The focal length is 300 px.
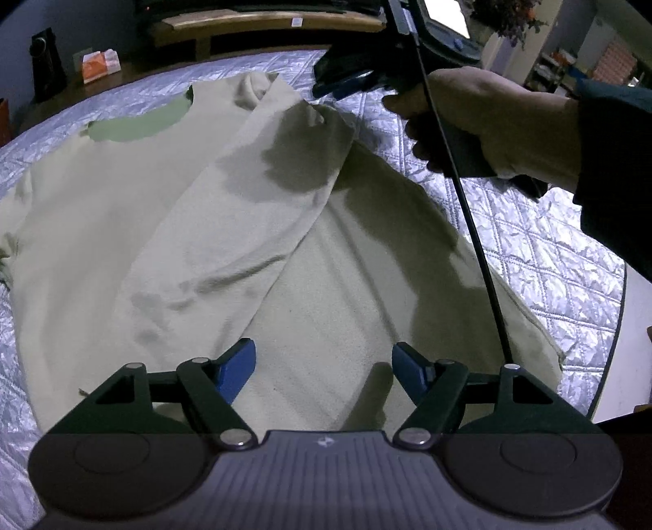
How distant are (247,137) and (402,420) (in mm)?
262

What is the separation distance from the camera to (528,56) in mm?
2400

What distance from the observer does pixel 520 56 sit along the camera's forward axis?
2433 mm

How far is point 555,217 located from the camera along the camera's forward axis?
0.31 meters

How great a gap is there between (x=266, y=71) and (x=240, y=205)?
11.56 inches

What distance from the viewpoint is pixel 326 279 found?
7.56 inches

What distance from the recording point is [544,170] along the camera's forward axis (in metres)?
0.15

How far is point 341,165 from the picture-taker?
0.25 m

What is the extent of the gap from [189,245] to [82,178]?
148mm

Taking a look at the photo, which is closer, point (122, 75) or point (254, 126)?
point (254, 126)

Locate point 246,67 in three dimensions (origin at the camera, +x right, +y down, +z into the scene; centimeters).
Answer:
(-11.9, -31.1, 36.4)

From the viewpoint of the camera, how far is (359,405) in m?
0.15

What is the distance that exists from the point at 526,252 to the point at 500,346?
0.420ft

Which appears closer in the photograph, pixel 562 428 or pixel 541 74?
pixel 562 428

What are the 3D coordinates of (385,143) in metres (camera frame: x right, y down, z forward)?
(0.065, -0.143, 0.305)

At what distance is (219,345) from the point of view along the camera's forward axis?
0.15 metres

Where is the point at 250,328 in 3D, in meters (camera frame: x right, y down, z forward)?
(-0.042, 0.030, 0.163)

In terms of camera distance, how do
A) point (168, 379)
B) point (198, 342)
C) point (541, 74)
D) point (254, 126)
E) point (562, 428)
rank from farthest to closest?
point (541, 74) → point (254, 126) → point (198, 342) → point (168, 379) → point (562, 428)

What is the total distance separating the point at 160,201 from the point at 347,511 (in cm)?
23.0

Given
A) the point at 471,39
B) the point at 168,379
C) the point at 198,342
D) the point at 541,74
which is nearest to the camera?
the point at 168,379

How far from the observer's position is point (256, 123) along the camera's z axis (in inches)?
10.53

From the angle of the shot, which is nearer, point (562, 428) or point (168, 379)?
point (562, 428)

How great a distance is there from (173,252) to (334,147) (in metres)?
0.17
